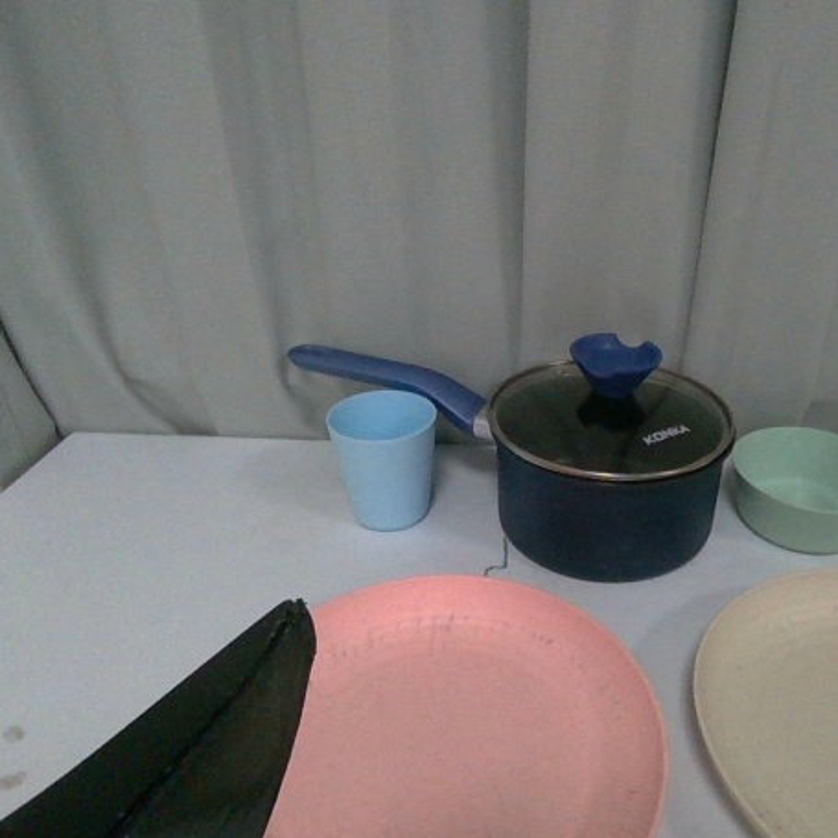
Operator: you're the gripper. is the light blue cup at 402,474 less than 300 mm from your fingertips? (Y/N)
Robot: N.
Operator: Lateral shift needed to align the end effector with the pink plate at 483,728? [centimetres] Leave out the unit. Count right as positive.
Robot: -3.4
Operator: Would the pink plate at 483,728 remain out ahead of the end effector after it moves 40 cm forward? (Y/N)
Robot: N.
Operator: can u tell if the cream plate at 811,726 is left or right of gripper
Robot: right
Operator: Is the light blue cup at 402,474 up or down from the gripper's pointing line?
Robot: down
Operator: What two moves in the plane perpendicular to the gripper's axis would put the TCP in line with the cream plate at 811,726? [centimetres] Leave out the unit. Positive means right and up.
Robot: 14.3, -25.5
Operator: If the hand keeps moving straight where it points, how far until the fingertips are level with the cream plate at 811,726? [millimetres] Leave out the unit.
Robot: 190
